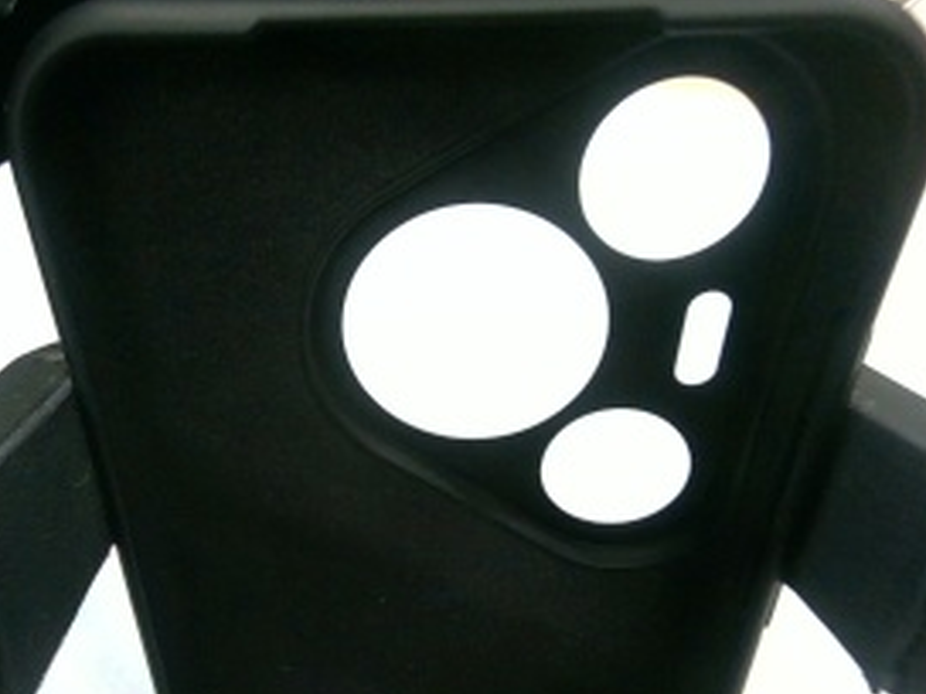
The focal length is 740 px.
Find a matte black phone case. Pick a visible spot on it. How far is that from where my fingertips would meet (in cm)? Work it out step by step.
Where the fingertips would meet: at (428, 430), depth ≈ 11.2 cm
Matte black phone case: at (417, 637), depth ≈ 8.8 cm
Forward = object depth - fingertip depth = 8.8 - 11.2 = -2.4 cm
Right of the fingertips ≈ -0.3 cm
Down from the fingertips ≈ 2.3 cm
Distance = sqrt(forward^2 + right^2 + down^2) = sqrt((-2.4)^2 + (-0.3)^2 + 2.3^2) = 3.3 cm
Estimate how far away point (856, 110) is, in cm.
5.9
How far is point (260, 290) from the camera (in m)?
0.070
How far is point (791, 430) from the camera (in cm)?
7.7
